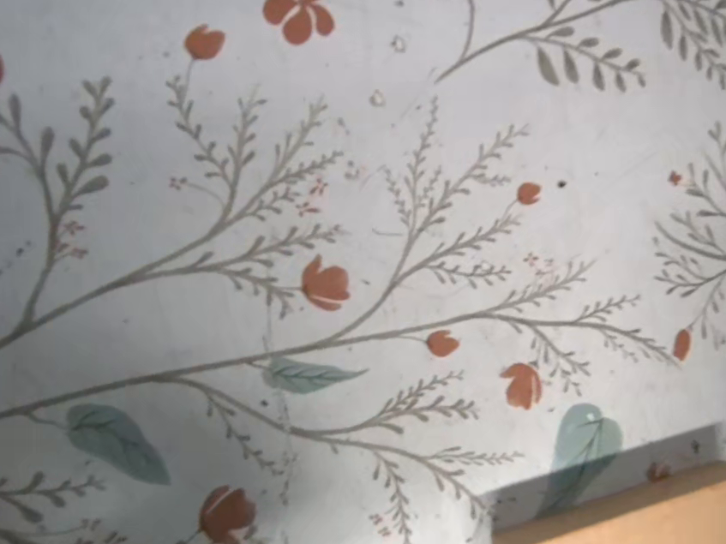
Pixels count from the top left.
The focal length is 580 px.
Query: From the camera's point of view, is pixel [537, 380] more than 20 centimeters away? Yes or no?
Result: no
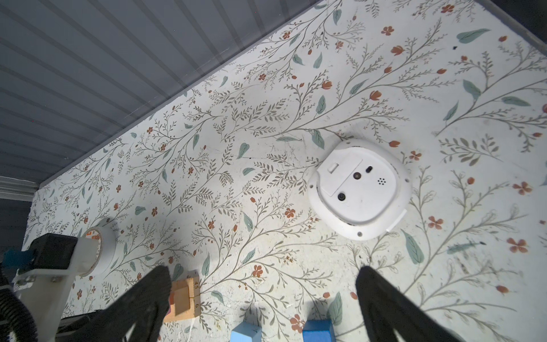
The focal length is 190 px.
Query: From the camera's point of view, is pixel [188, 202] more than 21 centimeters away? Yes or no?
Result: yes
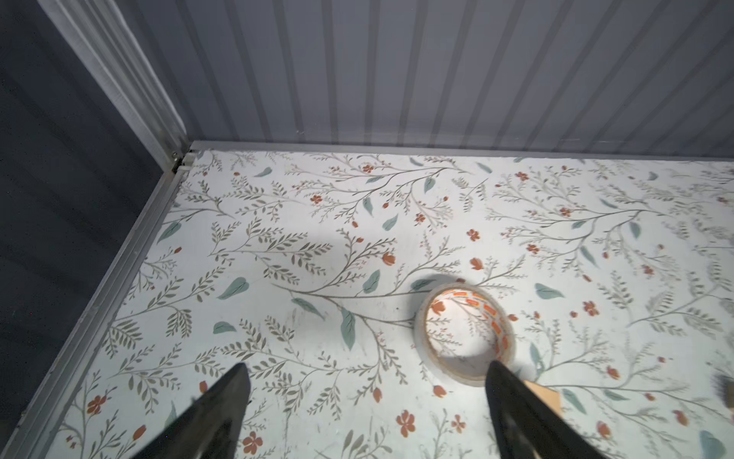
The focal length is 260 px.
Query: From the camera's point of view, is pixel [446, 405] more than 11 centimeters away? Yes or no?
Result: yes
